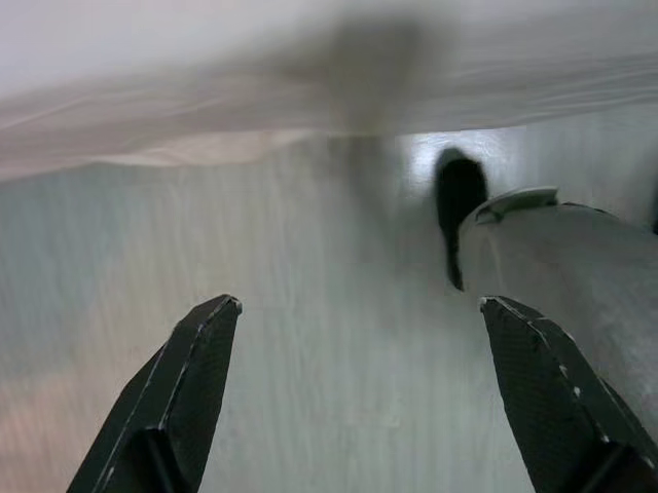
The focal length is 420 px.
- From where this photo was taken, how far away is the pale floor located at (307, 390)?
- 71.5 centimeters
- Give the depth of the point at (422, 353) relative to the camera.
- 65.7 centimeters
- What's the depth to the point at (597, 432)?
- 6.6 centimeters
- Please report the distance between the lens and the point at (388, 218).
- 61.5 centimeters
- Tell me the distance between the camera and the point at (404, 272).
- 63.1 centimeters
